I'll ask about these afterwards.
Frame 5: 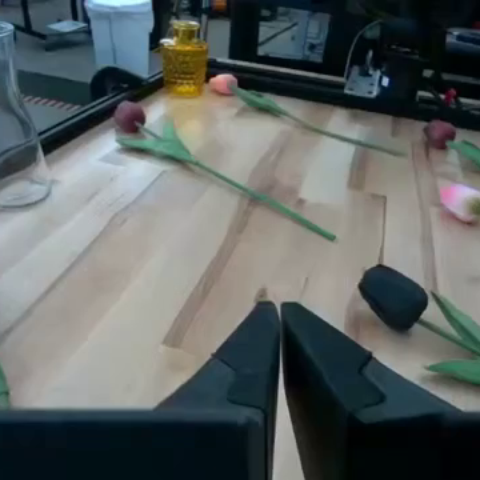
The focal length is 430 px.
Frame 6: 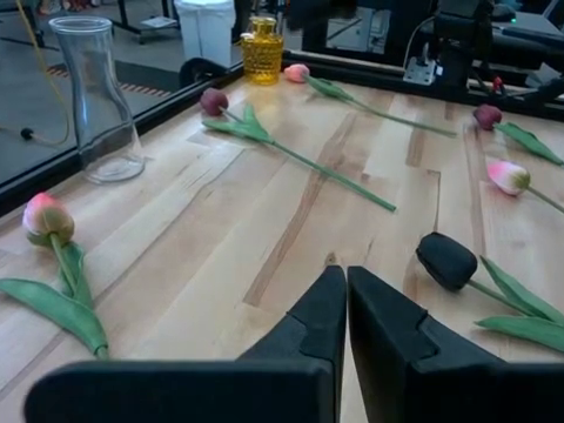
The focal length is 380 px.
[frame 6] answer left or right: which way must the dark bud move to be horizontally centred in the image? Left.
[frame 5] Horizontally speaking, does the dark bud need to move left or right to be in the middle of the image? Left.
